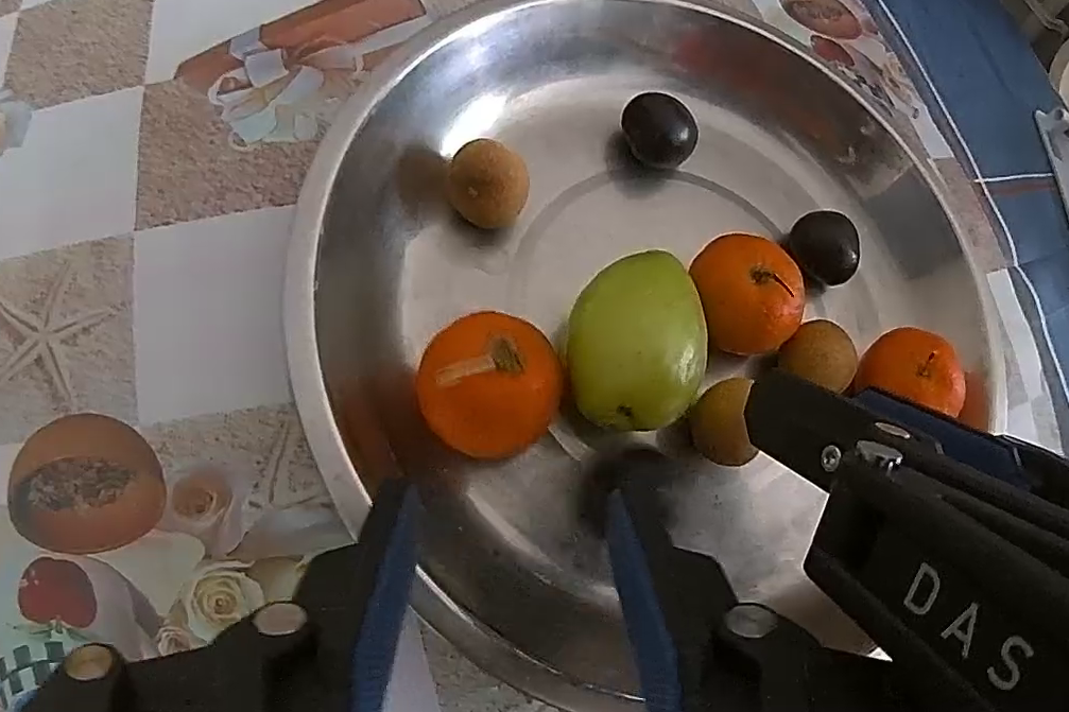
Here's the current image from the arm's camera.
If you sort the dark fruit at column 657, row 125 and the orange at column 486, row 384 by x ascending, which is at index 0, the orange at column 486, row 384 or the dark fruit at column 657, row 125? the orange
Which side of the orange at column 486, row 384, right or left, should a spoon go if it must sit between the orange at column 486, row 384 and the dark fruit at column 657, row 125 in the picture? right
